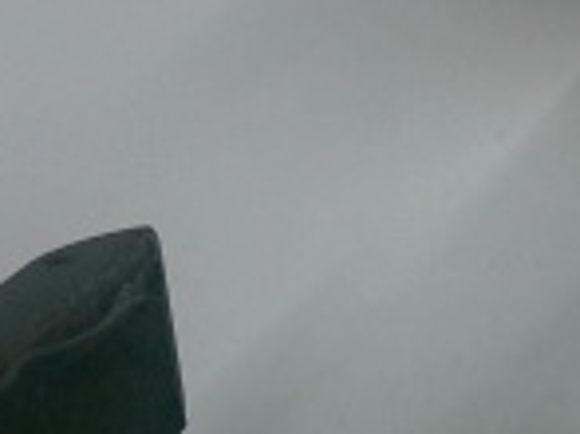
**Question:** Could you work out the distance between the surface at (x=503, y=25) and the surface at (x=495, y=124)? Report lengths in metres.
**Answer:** 0.028 m

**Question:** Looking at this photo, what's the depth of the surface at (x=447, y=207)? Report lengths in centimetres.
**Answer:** 15.3 cm

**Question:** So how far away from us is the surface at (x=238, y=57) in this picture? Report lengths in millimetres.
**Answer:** 198 mm

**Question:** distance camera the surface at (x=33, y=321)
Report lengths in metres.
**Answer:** 0.080 m

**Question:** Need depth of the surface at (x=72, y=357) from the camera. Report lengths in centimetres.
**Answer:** 8.1 cm

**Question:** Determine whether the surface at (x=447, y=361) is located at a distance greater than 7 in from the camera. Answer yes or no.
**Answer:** no

